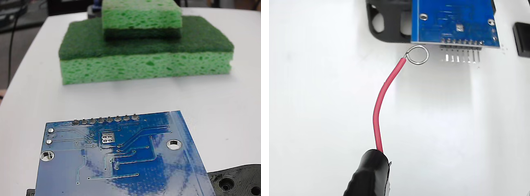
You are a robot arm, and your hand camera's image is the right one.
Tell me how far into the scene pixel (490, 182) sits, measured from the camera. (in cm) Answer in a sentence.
Pixel (490, 182) appears at a camera distance of 27.5 cm.
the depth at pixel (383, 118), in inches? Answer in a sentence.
In this image, the depth of pixel (383, 118) is roughly 12.0 in.
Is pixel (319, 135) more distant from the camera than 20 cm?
yep
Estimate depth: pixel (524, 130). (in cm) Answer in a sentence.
From the lens, pixel (524, 130) is about 29.7 cm away.
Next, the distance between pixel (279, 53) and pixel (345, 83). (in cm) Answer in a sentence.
The real-world distance between pixel (279, 53) and pixel (345, 83) is approximately 11.2 cm.
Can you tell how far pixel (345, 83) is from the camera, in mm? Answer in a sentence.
Pixel (345, 83) appears at a camera distance of 321 mm.
